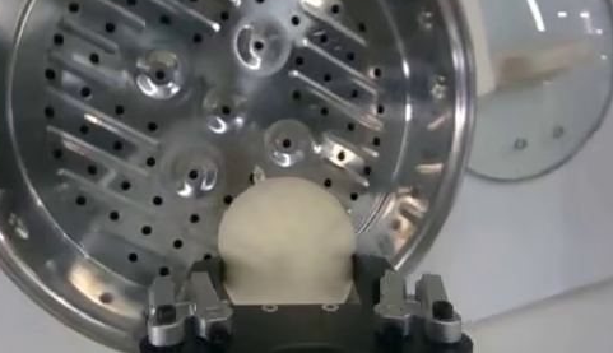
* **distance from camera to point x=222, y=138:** 29.3 cm
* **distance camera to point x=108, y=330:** 22.3 cm
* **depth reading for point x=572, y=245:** 58.9 cm
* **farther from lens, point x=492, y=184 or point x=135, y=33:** point x=492, y=184
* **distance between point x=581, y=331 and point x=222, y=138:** 49.8 cm
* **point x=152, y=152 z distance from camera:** 28.2 cm
